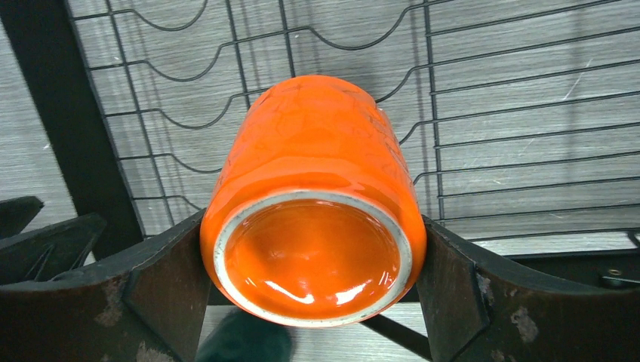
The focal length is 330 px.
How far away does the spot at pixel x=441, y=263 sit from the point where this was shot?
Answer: around 10.7 centimetres
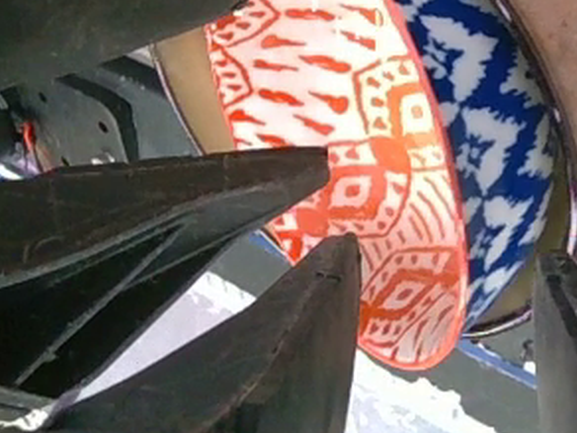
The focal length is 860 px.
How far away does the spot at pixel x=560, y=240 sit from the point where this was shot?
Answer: around 16.7 centimetres
